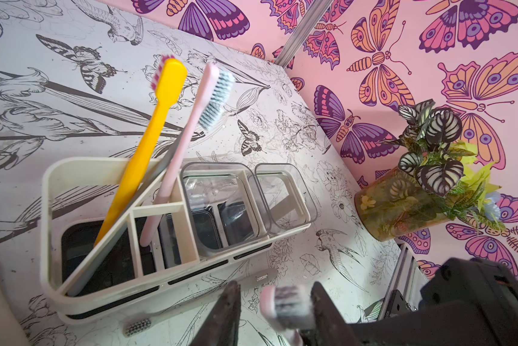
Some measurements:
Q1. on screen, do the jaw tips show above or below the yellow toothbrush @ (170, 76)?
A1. below

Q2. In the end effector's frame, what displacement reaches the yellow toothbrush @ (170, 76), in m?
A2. left by 0.060 m, up by 0.084 m and forward by 0.064 m

